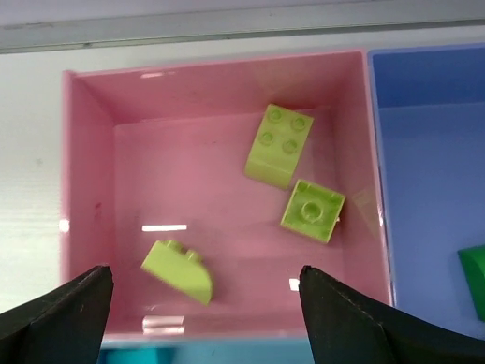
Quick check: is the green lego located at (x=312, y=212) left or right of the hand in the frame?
right
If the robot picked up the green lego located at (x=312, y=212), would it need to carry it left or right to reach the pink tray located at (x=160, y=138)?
left
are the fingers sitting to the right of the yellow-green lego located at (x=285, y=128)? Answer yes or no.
no
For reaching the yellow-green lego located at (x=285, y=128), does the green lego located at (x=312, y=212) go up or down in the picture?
up
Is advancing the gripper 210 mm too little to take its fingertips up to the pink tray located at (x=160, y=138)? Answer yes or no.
no
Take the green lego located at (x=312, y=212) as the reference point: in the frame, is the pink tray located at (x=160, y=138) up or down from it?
up
